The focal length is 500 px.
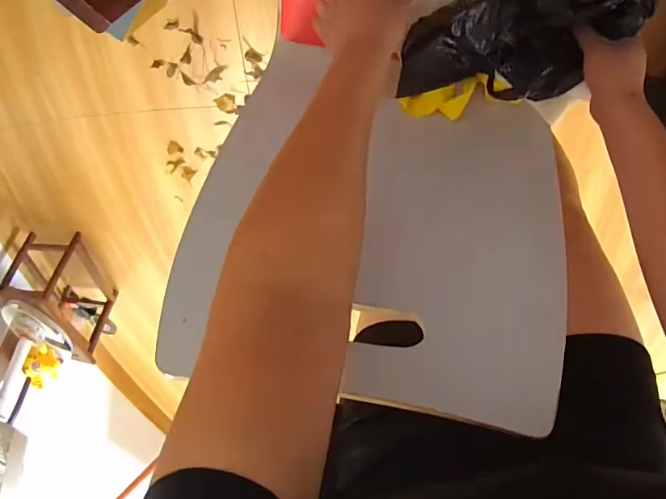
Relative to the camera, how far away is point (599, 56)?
0.413 m

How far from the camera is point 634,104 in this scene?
1.212 feet

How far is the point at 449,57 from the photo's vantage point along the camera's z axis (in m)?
0.491

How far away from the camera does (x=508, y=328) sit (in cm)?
39.7

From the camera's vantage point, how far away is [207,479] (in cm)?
21.3
